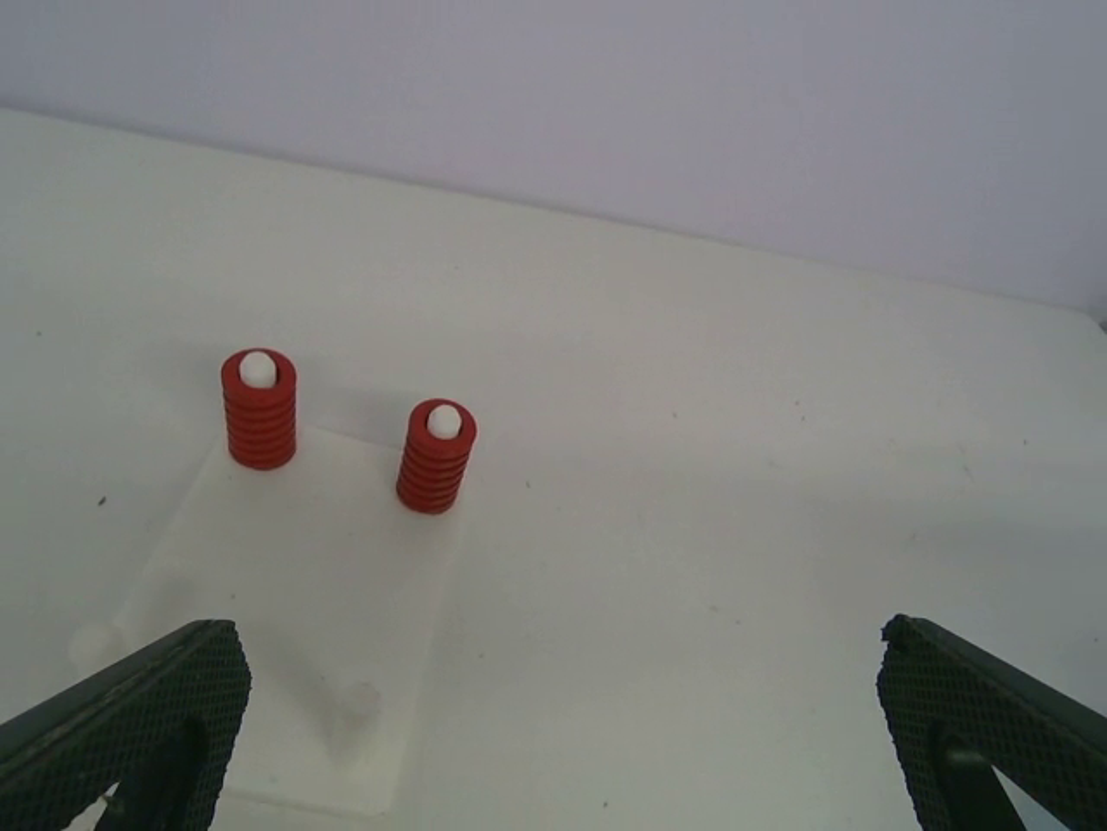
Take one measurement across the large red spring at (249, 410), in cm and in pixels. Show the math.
Actual size ≈ 2.8 cm
Edges: (225, 410), (294, 410)
Size in the image = 294 - 225 = 69 px
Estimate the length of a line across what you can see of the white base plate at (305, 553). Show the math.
Actual size ≈ 15.9 cm
Edges: (234, 790), (324, 431)
Size in the image = √((324 - 234)² + (790 - 431)²) = 370 px
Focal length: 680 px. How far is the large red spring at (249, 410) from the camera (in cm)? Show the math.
Distance from the camera = focal length · actual size / size in the image = 680 · 2.8 / 69 = 27.6 cm
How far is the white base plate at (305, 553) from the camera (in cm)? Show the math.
Distance from the camera = focal length · actual size / size in the image = 680 · 15.9 / 370 = 29.2 cm
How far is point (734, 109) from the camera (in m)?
0.499
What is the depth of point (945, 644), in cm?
8.1
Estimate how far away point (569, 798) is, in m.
0.273
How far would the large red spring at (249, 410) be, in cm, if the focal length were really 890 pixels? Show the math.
Distance from the camera = focal length · actual size / size in the image = 890 · 2.8 / 69 = 36.1 cm
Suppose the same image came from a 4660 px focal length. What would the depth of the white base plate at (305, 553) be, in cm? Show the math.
Distance from the camera = focal length · actual size / size in the image = 4660 · 15.9 / 370 = 200.3 cm
